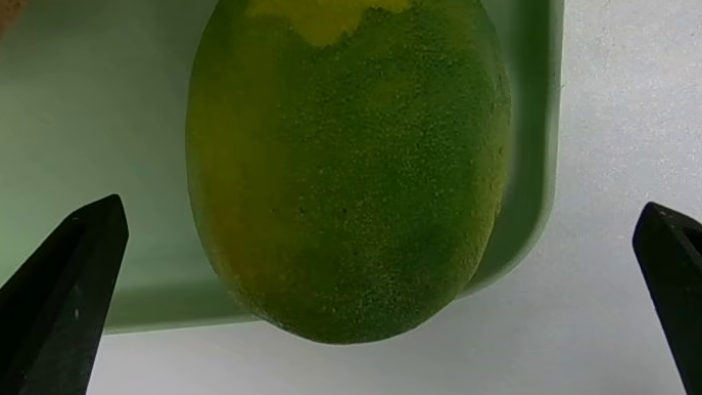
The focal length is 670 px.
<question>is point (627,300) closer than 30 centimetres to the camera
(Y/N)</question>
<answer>Y</answer>
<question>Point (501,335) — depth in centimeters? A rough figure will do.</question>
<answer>21 centimetres</answer>
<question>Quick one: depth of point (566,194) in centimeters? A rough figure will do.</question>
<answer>18 centimetres</answer>
